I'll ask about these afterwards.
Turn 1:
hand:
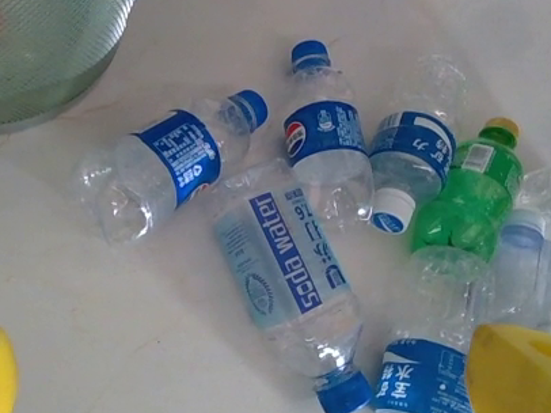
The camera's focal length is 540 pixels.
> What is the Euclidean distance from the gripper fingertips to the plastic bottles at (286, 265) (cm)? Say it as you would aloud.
twenty-three centimetres
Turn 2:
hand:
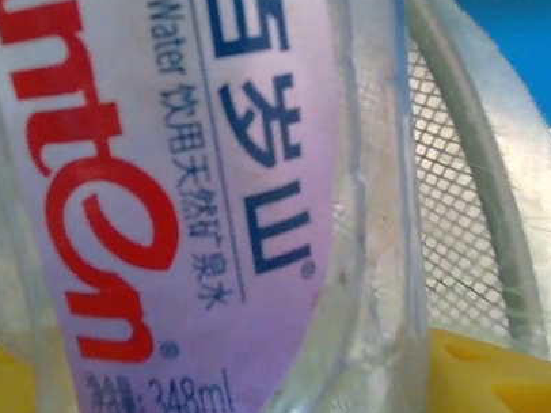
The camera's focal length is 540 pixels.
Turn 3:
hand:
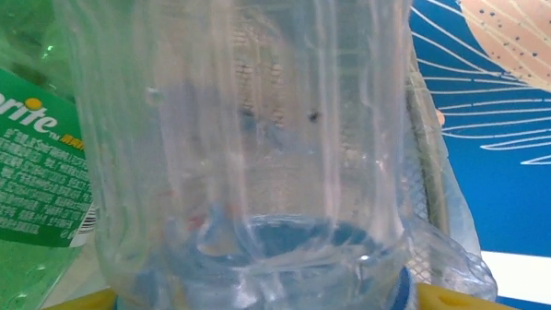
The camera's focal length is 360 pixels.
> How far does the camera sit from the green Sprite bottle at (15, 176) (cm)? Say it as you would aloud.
seven centimetres
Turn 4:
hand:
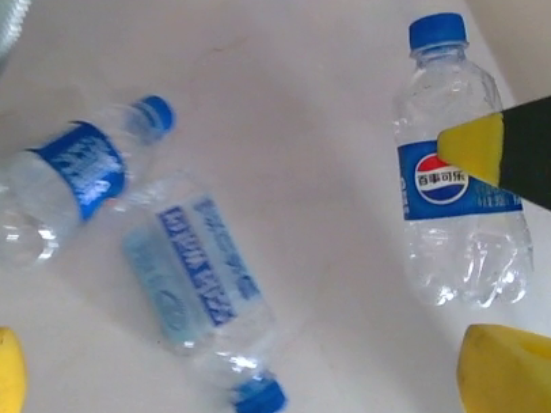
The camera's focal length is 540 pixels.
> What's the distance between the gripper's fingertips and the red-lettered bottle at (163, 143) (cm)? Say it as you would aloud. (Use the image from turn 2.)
five centimetres
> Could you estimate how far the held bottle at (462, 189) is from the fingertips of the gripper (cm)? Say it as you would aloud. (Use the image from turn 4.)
twenty-one centimetres
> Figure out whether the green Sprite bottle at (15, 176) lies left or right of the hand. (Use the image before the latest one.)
left
